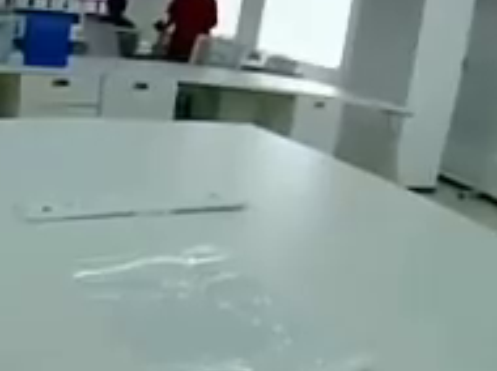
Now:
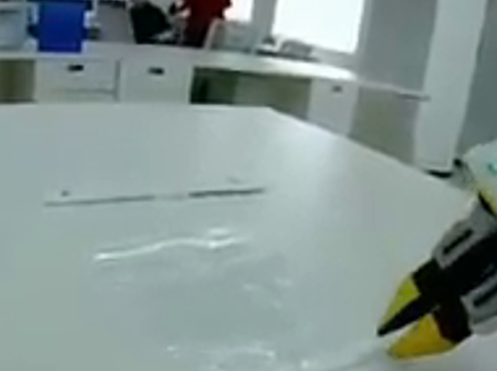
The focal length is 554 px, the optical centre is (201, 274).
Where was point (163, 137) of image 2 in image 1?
[146, 153]
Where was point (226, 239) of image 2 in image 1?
[208, 255]
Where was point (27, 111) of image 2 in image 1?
[12, 125]
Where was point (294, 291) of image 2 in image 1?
[275, 307]
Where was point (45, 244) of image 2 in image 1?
[28, 259]
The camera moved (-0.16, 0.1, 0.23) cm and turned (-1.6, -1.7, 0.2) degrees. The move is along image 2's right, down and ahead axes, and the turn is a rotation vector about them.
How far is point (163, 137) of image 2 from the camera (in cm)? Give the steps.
In image 1: (146, 153)
Lens distortion: small
Corrected for the turn = (146, 153) rotated by (1.6, 1.7, -0.2) degrees = (162, 137)
Shift in x = 162 - 163 = -1 px, too small to triangulate
Depth ~ 93.7 cm
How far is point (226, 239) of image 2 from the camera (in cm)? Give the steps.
In image 1: (208, 255)
Lens distortion: small
Corrected for the turn = (208, 255) rotated by (1.6, 1.7, -0.2) degrees = (224, 239)
Shift in x = 224 - 226 = -2 px, too small to triangulate
Depth ~ 55.9 cm
